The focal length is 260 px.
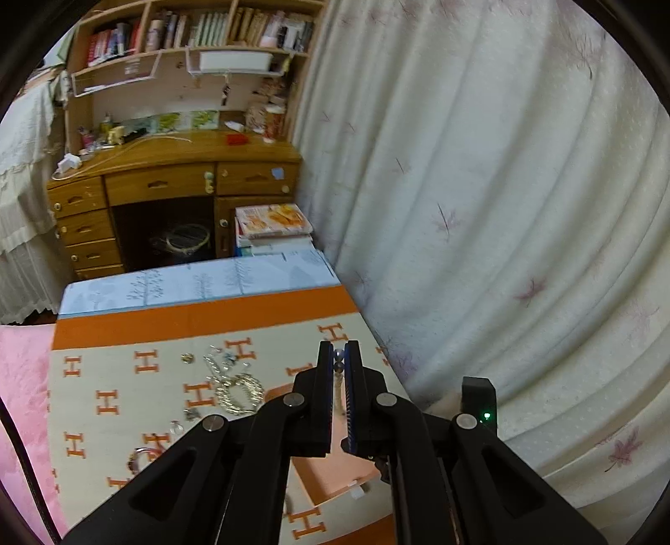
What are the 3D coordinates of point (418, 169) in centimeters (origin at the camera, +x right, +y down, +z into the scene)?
(17.5, -23.6, 46.9)

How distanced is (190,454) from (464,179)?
448 mm

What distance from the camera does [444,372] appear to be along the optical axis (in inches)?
17.05

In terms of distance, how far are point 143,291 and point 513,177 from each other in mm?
688

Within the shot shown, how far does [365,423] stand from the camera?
0.07 metres

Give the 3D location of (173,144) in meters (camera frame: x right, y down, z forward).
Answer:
(-0.721, -0.633, 0.867)

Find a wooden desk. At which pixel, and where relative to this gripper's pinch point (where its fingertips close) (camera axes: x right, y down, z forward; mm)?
(167,188), offset (-654, -413, 681)

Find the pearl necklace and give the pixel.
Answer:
[338,364]

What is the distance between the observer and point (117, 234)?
2.739 feet

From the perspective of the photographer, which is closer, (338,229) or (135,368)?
(135,368)

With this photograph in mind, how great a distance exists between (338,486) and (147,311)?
44.9 centimetres

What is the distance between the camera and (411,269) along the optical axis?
49.3cm

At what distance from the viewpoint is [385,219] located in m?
0.62

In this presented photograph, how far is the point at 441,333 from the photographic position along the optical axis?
0.52 m

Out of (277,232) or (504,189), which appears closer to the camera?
(504,189)

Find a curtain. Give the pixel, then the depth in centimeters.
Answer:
[502,209], 31.3 centimeters

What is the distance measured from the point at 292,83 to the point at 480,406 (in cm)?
141.3

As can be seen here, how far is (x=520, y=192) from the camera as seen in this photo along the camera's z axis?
0.28 meters

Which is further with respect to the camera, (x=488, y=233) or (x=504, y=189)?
(x=488, y=233)

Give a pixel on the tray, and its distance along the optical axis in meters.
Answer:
(335, 473), 0.298 meters

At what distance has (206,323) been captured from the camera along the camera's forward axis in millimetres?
423

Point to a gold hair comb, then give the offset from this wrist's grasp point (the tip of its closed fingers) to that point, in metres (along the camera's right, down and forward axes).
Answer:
(238,392), offset (-0.147, 0.131, 0.225)
